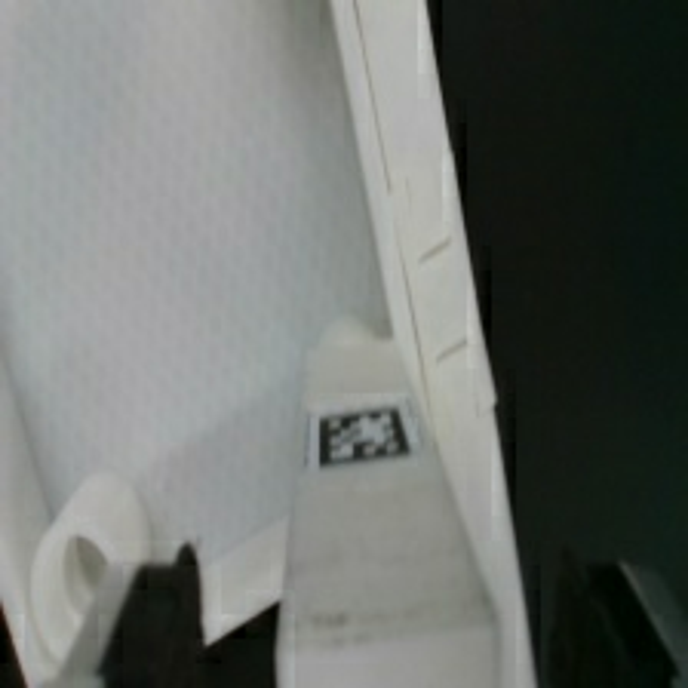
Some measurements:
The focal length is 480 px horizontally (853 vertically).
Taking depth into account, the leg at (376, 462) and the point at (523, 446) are 11.6 centimeters apart.
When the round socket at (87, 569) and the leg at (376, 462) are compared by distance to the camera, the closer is the leg.
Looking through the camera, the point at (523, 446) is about 19.9 centimeters away.
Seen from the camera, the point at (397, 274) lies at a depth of 16.0 centimeters.
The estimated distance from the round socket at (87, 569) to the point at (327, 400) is 12.2 centimeters.
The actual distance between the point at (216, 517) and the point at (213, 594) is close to 2.0 centimeters.
